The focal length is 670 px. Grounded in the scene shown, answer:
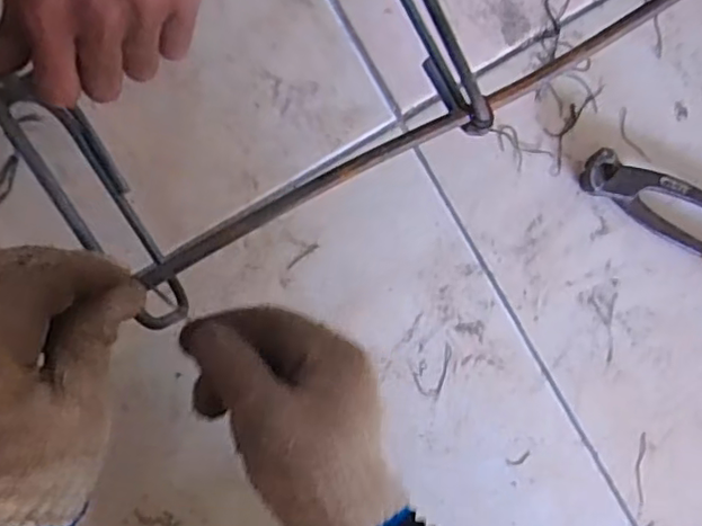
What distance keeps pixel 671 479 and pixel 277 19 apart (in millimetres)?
430

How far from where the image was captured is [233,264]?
467 millimetres

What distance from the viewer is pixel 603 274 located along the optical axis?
0.471 metres

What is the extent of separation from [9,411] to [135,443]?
178mm

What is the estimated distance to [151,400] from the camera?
0.468 m

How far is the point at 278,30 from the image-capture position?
18.72 inches

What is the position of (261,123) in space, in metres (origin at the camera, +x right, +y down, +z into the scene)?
(-0.056, -0.090, 0.474)

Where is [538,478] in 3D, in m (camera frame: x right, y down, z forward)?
(0.138, 0.158, 0.467)

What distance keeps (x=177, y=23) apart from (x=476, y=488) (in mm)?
342

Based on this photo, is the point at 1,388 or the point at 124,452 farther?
the point at 124,452

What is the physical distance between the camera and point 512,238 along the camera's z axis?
1.549 ft

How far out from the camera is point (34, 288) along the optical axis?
0.304m

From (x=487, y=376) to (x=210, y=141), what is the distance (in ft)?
0.813

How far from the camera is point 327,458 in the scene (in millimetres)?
312

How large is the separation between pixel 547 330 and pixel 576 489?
0.397 feet

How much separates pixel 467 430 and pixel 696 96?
0.290m

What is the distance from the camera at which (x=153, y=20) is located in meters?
0.333

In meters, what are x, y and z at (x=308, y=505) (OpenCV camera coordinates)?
(-0.019, 0.114, 0.309)

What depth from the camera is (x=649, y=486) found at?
1.547 ft

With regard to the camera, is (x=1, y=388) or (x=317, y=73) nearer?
(x=1, y=388)
